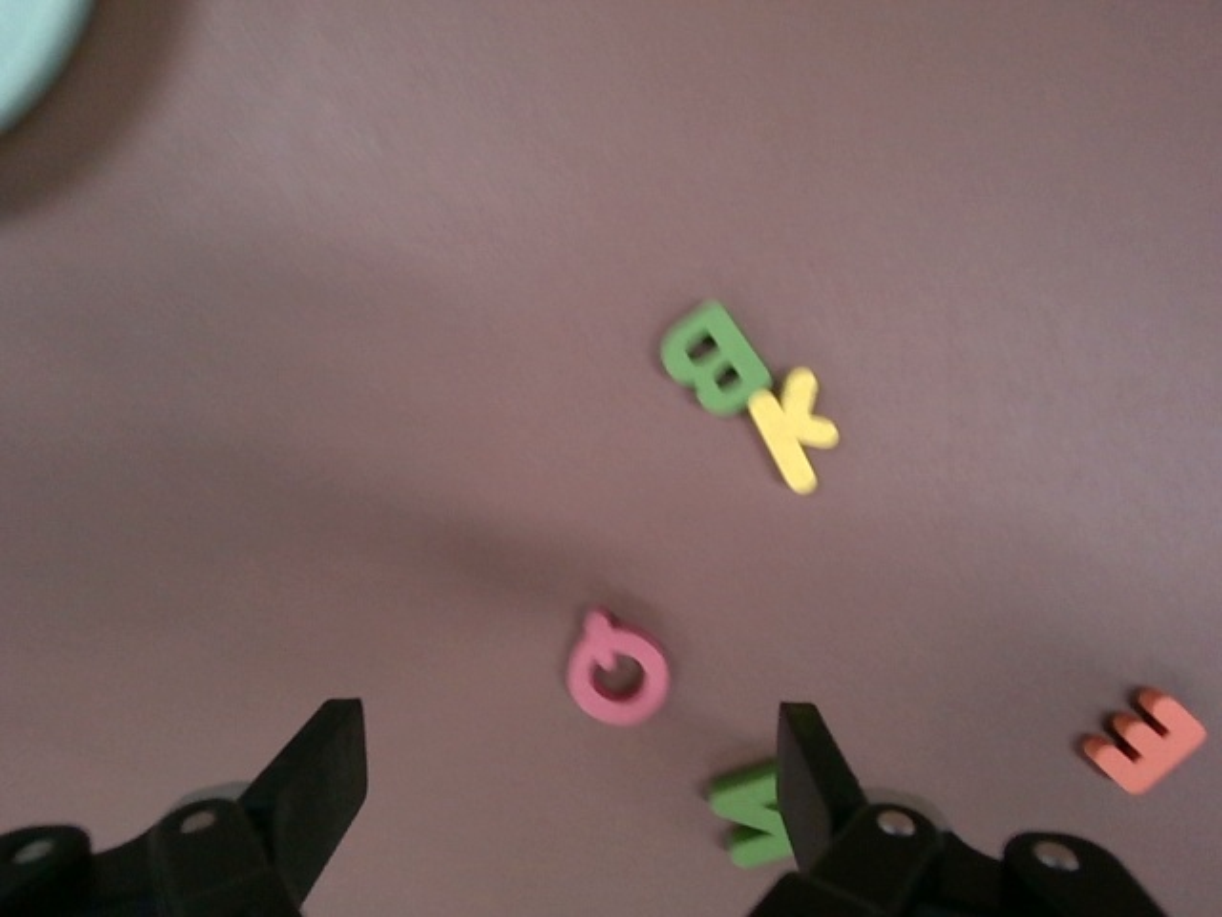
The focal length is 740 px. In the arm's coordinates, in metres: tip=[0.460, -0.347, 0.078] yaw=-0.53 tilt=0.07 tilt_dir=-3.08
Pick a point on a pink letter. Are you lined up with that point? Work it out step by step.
Pink letter: pixel (604, 640)
Where the gripper would land: (598, 629)
Offset right in the picture ≈ 0.003 m
Offset up in the picture ≈ -0.004 m
Picture right, in the arm's axes = (cos(yaw), sin(yaw)) = (cos(-0.53), sin(-0.53)) = (0.863, -0.506)
Picture up, in the arm's axes = (-sin(yaw), cos(yaw)) = (0.506, 0.863)
Move = offset right * picture right + offset up * picture up = 0.003 * (0.863, -0.506) + (-0.004) * (0.506, 0.863) = (0.001, -0.005) m
Goal = tip + move = (0.460, -0.347) + (0.001, -0.005) = (0.461, -0.352) m
Distance to move = sqrt(0.001^2 + (-0.005)^2) = 0.005 m
Lined up (within 0.02 m)? 0.005 < 0.02, so yes
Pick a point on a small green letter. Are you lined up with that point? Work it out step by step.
Small green letter: pixel (711, 358)
Where the gripper would land: (598, 629)
Offset right in the picture ≈ 0.036 m
Offset up in the picture ≈ 0.086 m
Picture right, in the arm's axes = (cos(yaw), sin(yaw)) = (cos(-0.53), sin(-0.53)) = (0.863, -0.506)
Picture up, in the arm's axes = (-sin(yaw), cos(yaw)) = (0.506, 0.863)
Move = offset right * picture right + offset up * picture up = 0.036 * (0.863, -0.506) + 0.086 * (0.506, 0.863) = (0.075, 0.056) m
Goal = tip + move = (0.460, -0.347) + (0.075, 0.056) = (0.535, -0.291) m
Distance to move = sqrt(0.075^2 + 0.056^2) = 0.094 m
Lined up (within 0.02 m)? 0.094 >= 0.02, so no
